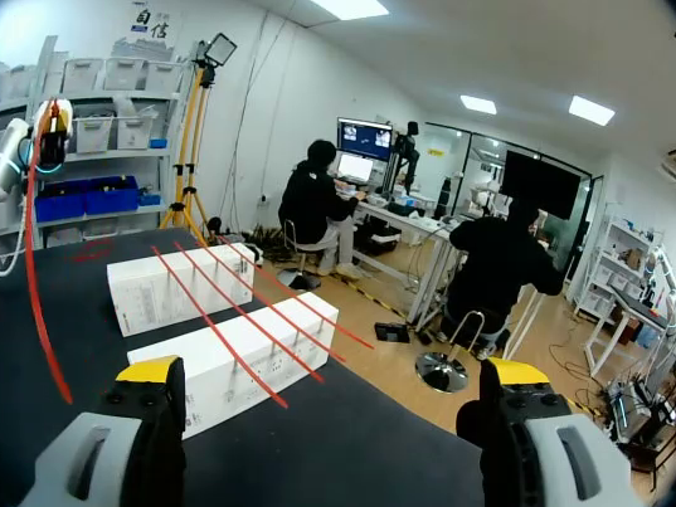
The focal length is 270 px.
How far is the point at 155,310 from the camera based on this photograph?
0.360 m

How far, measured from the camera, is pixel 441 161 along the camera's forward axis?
5269 millimetres

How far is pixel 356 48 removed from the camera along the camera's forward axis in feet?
9.252

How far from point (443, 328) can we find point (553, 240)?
4714 mm

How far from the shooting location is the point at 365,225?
10.748ft

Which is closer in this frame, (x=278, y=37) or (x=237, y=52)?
(x=237, y=52)

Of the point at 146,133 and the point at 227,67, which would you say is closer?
the point at 146,133

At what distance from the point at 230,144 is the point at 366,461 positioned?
2.794 meters

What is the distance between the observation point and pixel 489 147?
15.171 ft

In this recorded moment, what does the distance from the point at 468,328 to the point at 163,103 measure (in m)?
2.702

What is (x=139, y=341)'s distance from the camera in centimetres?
33.2

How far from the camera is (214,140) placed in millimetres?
2237

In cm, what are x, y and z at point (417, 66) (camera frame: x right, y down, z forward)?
(113.3, -262.6, 293.1)

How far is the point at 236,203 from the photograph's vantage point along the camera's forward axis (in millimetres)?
2742

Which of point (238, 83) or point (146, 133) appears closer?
point (146, 133)

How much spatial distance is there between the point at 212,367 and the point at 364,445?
0.213 metres

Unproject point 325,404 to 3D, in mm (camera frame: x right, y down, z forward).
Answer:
(-17, 213, 332)
